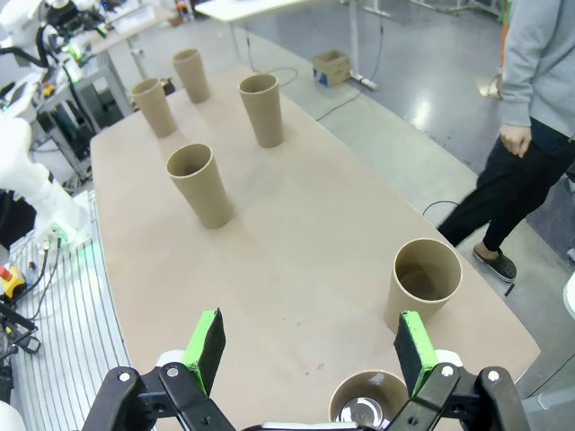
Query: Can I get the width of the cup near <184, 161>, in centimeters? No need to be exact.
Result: 7 centimeters
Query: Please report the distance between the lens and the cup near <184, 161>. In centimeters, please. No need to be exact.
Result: 57 centimeters
